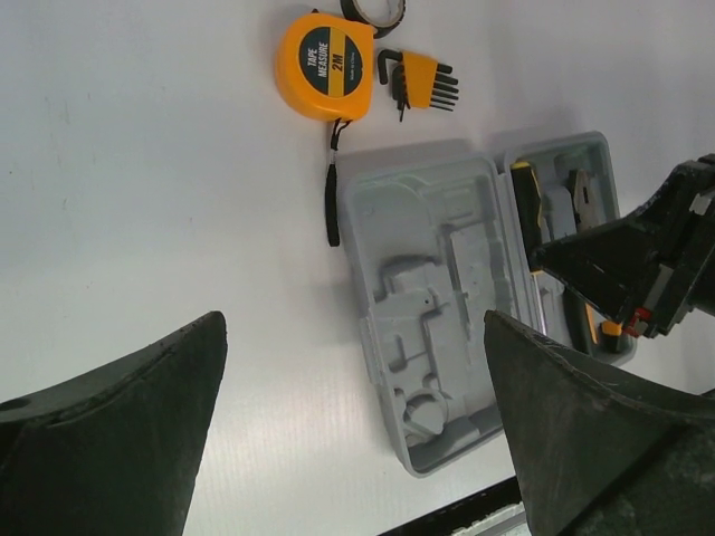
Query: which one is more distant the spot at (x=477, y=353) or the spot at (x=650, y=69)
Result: the spot at (x=650, y=69)
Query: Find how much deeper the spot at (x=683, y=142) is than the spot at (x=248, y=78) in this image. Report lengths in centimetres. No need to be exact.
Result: approximately 19 centimeters
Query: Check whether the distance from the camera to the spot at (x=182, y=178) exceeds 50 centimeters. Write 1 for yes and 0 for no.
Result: 0
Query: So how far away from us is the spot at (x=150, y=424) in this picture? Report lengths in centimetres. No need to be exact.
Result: approximately 9 centimeters
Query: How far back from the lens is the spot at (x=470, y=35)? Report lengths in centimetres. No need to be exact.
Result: approximately 32 centimeters
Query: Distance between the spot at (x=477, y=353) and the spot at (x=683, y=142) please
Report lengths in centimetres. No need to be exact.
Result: approximately 34 centimeters
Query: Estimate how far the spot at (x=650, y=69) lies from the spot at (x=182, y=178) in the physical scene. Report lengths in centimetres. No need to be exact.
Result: approximately 45 centimeters
